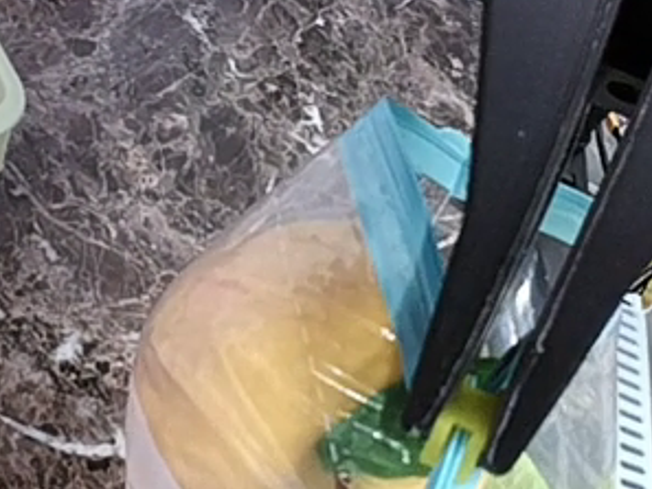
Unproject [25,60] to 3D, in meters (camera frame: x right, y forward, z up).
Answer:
(-0.152, 0.351, 0.091)

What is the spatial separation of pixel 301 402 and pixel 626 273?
0.053m

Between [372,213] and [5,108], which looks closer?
[372,213]

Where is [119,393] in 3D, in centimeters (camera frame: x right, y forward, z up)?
(-7.8, 27.6, -5.7)

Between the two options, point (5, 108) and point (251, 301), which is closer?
point (251, 301)

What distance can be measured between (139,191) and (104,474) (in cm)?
13.4

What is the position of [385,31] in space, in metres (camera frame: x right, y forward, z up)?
(0.041, 0.511, 0.148)

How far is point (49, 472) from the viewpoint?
246mm

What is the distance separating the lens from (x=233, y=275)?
0.422 feet

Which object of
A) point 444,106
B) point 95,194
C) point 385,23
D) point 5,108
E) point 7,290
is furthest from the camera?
point 385,23

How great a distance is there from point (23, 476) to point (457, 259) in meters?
0.204

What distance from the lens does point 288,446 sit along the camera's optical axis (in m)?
0.114

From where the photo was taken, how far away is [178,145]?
364 millimetres

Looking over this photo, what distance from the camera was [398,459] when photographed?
0.111m

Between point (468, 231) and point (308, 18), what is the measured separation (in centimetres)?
41.1

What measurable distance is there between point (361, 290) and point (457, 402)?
0.028 metres

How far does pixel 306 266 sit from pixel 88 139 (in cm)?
24.6

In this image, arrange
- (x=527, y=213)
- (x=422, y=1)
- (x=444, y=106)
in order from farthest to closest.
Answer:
(x=422, y=1) > (x=444, y=106) > (x=527, y=213)

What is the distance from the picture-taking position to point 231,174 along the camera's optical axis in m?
0.368

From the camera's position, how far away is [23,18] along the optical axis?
14.46 inches

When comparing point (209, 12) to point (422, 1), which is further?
point (422, 1)

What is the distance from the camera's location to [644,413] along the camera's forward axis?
391 mm

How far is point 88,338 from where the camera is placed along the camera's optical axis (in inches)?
11.15
